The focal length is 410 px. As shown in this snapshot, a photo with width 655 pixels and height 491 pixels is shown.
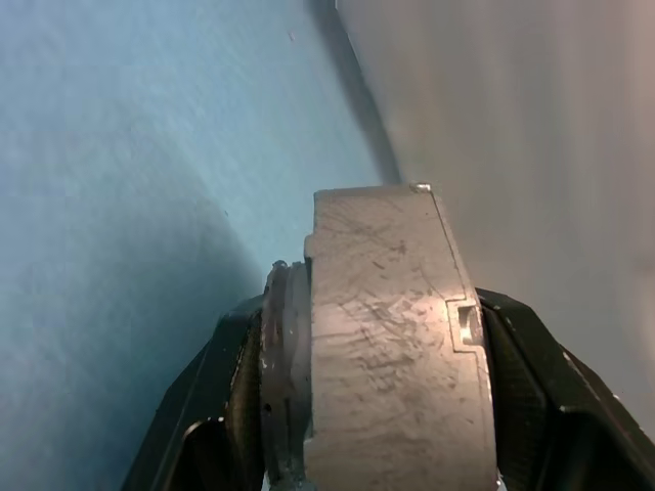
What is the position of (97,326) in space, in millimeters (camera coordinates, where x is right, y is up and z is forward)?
(-62, -21, 106)

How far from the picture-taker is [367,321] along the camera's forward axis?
0.07 metres

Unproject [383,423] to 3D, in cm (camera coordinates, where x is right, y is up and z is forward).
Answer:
(0.9, -2.8, 6.5)

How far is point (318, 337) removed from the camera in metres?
0.07

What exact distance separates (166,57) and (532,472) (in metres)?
0.19

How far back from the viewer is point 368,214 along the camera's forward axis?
0.287ft

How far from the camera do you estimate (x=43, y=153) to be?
10.6cm

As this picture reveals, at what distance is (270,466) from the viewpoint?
76 mm

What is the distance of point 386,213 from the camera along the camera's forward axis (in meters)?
0.09

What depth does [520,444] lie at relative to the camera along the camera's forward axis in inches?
2.72

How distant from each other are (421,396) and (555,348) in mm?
26

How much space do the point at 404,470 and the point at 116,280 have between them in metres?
0.09

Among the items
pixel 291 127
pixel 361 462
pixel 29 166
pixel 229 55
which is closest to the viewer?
pixel 361 462

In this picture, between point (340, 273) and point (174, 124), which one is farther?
point (174, 124)

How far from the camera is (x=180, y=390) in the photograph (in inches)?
2.69

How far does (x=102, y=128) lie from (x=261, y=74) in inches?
6.21

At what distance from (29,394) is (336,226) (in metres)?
0.08

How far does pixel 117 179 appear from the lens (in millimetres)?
126

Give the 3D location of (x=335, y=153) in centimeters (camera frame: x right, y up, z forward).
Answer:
(0.6, 8.9, 37.2)

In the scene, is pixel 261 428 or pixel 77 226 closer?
pixel 261 428

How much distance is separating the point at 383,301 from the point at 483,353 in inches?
0.77

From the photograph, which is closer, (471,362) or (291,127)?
(471,362)

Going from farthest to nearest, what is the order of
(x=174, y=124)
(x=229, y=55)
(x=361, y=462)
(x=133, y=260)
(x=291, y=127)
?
(x=291, y=127), (x=229, y=55), (x=174, y=124), (x=133, y=260), (x=361, y=462)
